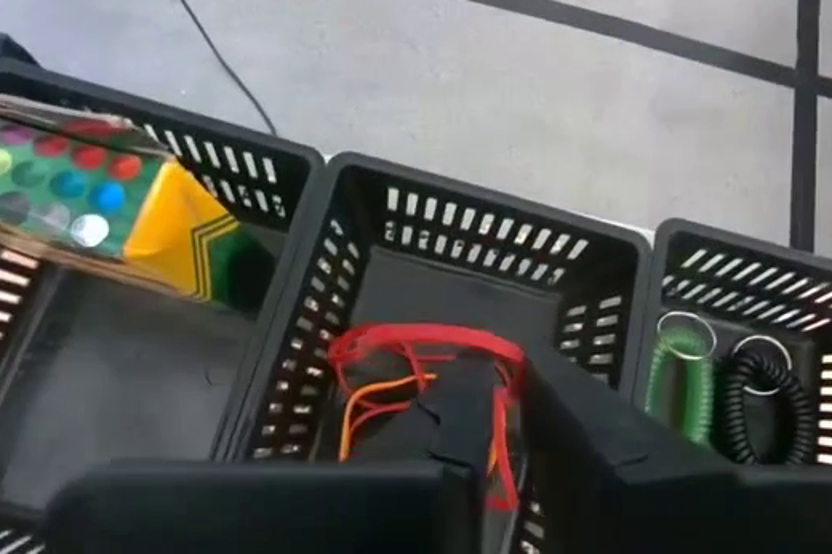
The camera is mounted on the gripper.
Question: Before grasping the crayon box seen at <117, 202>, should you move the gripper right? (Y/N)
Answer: N

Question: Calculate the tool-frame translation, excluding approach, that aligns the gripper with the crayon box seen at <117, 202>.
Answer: left: 8.7 centimetres and up: 3.0 centimetres

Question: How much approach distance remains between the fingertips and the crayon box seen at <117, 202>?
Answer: 1.5 centimetres

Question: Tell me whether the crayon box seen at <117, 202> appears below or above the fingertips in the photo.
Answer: above

